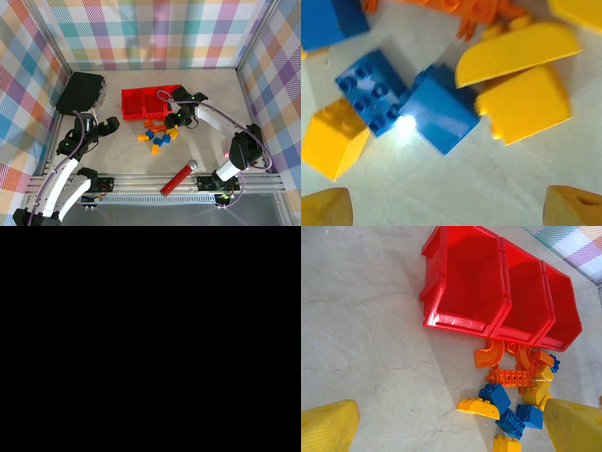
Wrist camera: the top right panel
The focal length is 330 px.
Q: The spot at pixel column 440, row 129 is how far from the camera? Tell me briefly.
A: 19.0 cm or so.
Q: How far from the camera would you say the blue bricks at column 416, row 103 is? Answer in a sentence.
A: The depth is 18.8 cm.
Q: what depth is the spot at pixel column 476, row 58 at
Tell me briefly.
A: Maybe 16.9 cm.
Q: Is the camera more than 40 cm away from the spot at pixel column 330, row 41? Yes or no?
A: No.
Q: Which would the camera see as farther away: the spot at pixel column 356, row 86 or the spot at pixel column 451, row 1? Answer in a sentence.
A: The spot at pixel column 356, row 86 is further.
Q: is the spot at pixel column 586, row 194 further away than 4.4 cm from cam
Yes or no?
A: Yes.
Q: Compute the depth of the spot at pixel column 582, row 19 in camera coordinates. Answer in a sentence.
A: That's 14.9 cm.
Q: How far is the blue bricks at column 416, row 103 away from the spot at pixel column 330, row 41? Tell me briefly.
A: Straight line: 6.2 cm.
